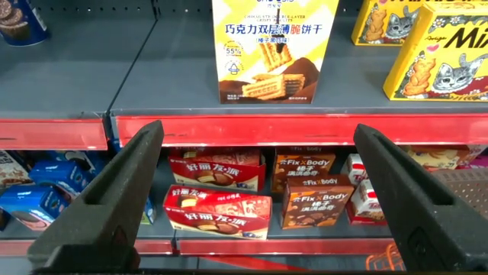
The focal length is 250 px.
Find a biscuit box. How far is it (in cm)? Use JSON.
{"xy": [229, 214], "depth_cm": 50.6}
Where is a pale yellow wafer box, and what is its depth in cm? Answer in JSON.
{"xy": [439, 69], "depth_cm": 27.8}
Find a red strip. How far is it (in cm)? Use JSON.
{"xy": [238, 262], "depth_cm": 60.9}
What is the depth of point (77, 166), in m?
0.579
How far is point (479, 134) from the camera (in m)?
0.311
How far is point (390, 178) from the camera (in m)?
0.091
